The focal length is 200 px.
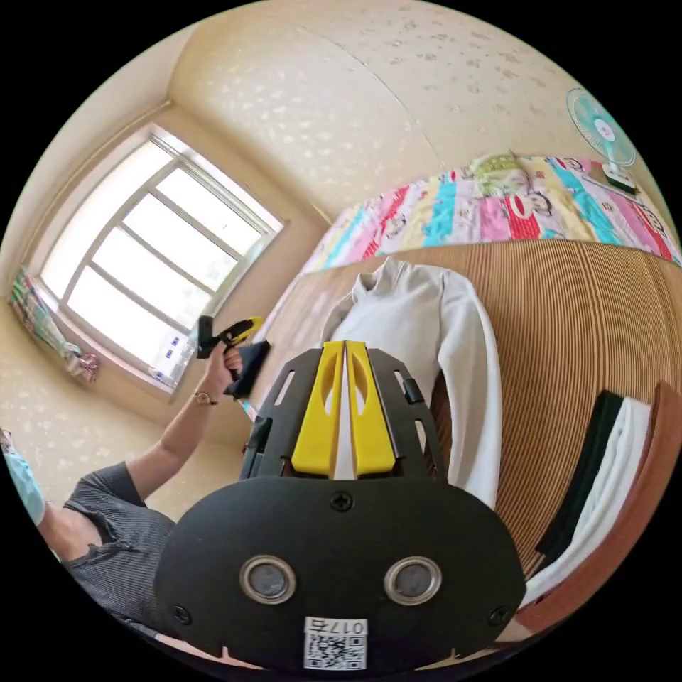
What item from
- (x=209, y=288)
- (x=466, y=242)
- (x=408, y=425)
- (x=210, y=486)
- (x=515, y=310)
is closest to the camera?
(x=408, y=425)

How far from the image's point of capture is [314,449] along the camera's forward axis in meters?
0.064

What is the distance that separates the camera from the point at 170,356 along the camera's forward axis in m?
1.290

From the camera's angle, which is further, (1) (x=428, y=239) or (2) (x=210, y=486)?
(2) (x=210, y=486)

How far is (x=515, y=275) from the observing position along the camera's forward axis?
0.384m

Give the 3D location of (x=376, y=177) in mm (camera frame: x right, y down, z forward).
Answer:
(234, -1213, 1087)

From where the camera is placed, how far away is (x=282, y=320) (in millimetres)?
1139

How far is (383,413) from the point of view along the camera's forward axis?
76mm

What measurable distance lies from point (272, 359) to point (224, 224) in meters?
1.504

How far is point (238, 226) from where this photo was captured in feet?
5.059

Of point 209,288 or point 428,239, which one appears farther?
point 209,288

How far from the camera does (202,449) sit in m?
1.352

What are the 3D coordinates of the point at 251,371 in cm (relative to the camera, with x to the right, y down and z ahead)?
(-47.4, 11.2, 96.7)

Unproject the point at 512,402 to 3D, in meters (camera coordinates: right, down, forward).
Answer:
(0.322, 0.099, 0.290)

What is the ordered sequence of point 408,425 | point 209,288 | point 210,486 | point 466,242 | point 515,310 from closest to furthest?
point 408,425
point 515,310
point 466,242
point 210,486
point 209,288

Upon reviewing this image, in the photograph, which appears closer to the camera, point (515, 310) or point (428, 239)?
point (515, 310)

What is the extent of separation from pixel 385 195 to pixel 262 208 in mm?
1106

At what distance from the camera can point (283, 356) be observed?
91.5 cm

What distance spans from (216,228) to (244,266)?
50.2cm

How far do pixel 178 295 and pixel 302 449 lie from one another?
6.307 feet

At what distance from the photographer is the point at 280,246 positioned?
1.613 metres

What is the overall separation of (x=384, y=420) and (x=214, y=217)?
7.130 feet

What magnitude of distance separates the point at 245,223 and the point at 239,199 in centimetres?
24.9
